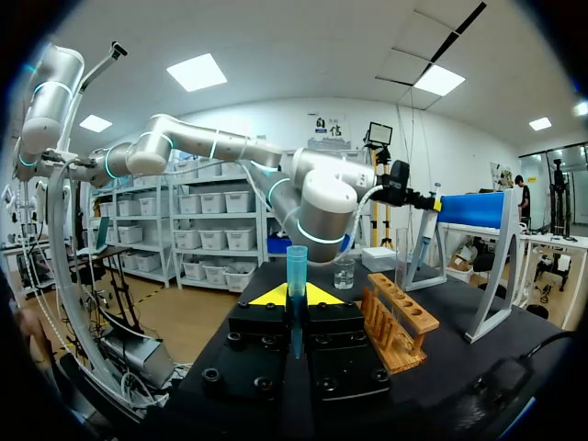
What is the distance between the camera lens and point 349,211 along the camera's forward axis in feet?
1.128

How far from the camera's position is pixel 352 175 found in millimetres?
404

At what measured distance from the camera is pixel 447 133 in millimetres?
2451

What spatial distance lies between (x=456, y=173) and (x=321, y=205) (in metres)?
3.502

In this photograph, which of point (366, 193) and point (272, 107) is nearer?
point (366, 193)

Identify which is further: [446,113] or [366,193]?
[446,113]

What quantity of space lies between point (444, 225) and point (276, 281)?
2303 millimetres

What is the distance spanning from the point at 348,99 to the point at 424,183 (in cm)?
171.9

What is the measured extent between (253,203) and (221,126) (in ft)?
4.584

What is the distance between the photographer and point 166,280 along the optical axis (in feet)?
6.655

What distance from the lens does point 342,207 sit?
0.331m

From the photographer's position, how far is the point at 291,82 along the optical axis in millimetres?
2119

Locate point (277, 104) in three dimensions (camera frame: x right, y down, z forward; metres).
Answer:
(-0.295, -1.620, 2.510)

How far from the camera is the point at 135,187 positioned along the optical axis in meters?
2.049

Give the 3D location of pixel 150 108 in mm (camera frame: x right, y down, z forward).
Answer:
(-2375, -1702, 2078)

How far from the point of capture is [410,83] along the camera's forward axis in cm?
182.5

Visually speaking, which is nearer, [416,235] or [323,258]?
[323,258]
